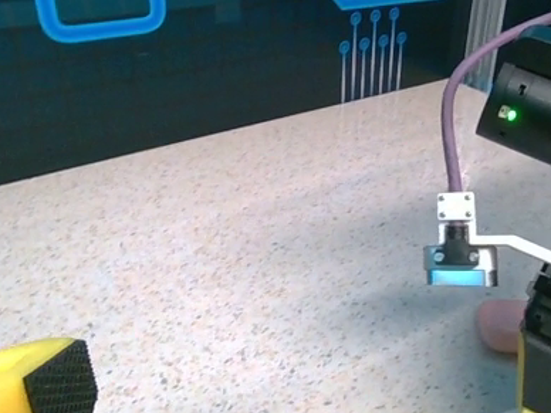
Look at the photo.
> How far does the spot at pixel (371, 386) lie from the point of view of this shot?
about 14.8 inches
> So how far away from us is the spot at pixel (203, 31) in this picture?
about 26.2 inches
> depth check: the spot at pixel (408, 375) vs the spot at pixel (186, 3), which is farther
the spot at pixel (186, 3)
> please estimate depth for the spot at pixel (368, 389)
about 14.7 inches
> please estimate depth for the spot at pixel (108, 230)
about 21.4 inches
> I want to know how far the spot at pixel (74, 352) is from the camera.
about 3.4 inches
